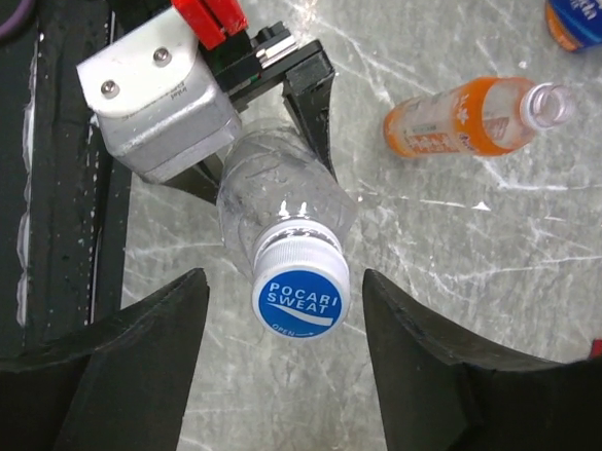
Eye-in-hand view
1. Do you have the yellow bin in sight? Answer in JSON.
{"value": false}
2. Measured from the camera, is pixel 349,375 farther than pixel 148,435? Answer in JSON.
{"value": true}
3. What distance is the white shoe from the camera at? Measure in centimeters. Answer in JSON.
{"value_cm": null}
4. in the picture how much farther away pixel 201,382 is than the orange bottle near 455,123
Measure in centimeters. Answer in JSON.
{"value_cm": 15.6}
